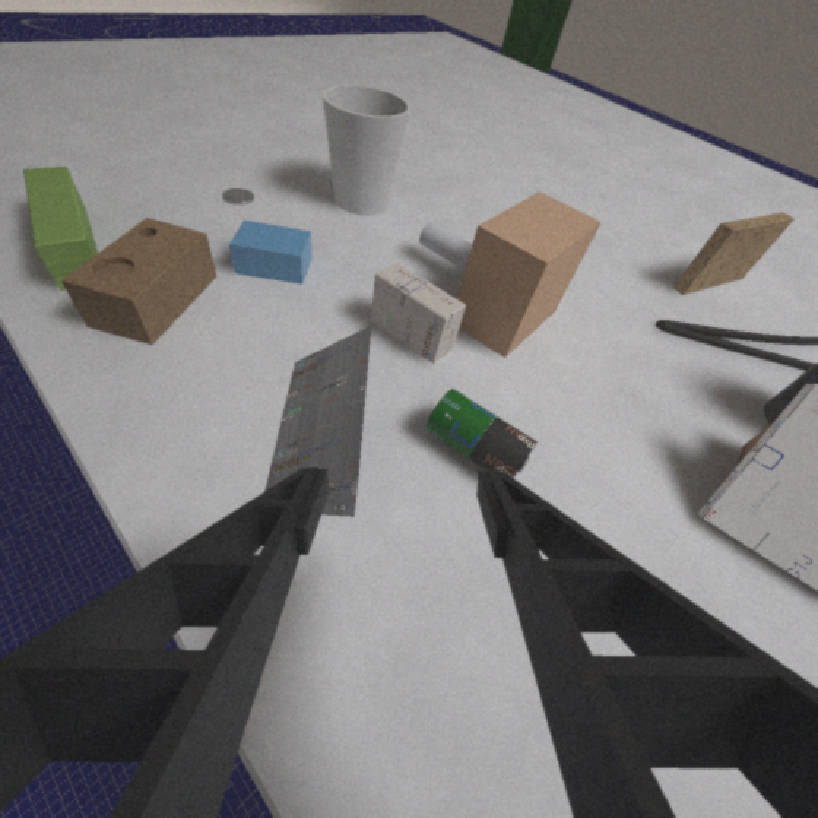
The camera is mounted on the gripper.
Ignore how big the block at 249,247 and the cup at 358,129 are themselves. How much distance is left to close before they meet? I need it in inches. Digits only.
2.9
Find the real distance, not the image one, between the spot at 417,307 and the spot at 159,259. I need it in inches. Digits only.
5.7
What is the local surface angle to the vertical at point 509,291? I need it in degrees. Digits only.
0
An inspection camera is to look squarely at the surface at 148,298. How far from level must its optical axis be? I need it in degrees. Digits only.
1
